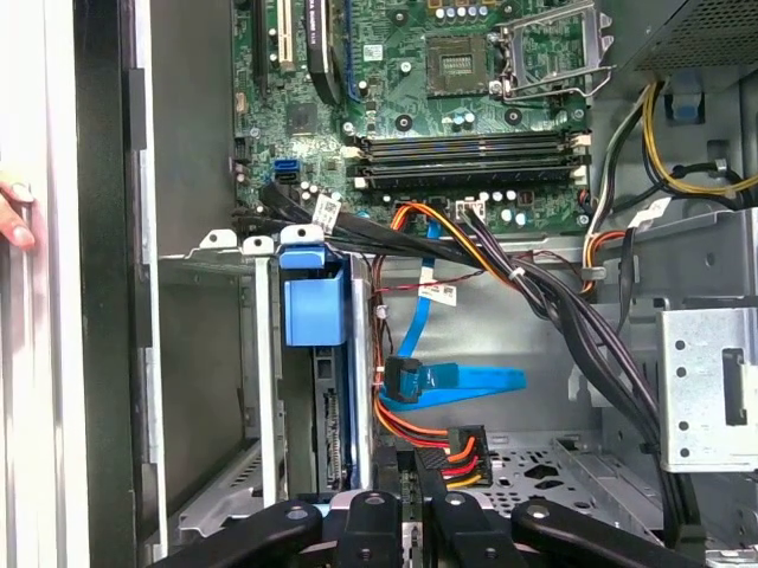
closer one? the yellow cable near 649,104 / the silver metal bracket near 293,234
silver metal bracket
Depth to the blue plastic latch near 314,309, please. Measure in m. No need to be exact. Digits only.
0.19
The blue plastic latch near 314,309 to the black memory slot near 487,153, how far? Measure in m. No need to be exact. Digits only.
0.19
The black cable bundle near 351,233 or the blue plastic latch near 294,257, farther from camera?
black cable bundle
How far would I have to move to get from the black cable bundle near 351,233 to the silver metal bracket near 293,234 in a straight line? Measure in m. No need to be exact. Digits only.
0.08
